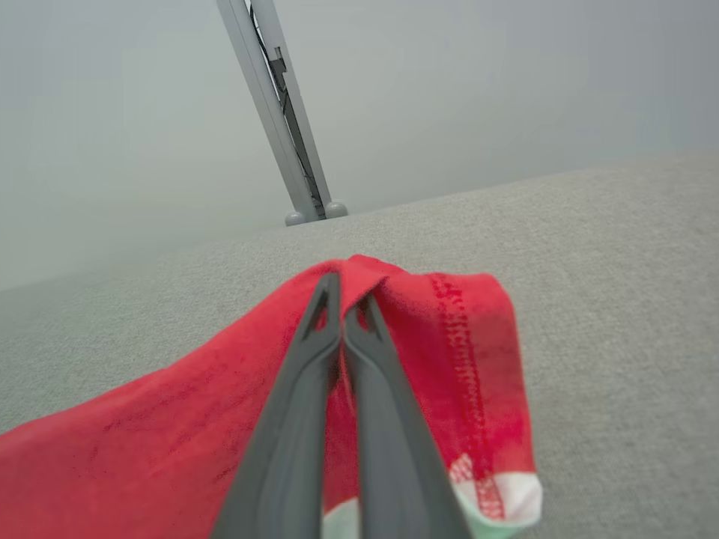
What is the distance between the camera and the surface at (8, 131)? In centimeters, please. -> 57.1 centimeters
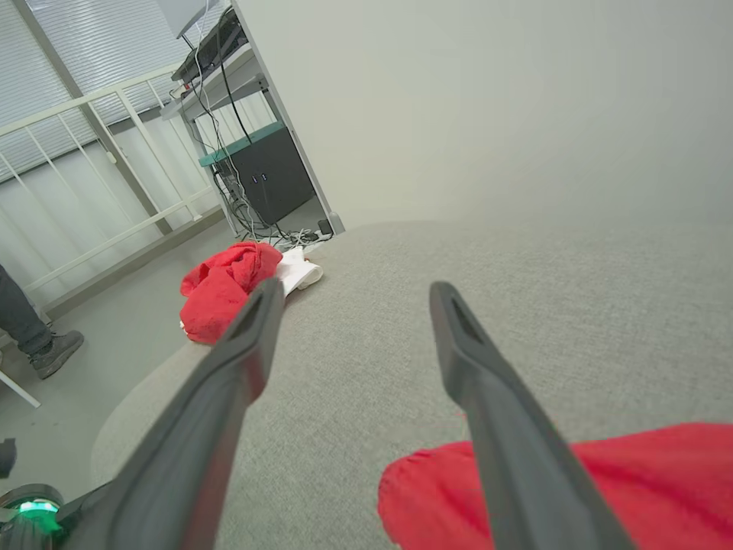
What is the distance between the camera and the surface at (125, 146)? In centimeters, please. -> 257.3 centimeters
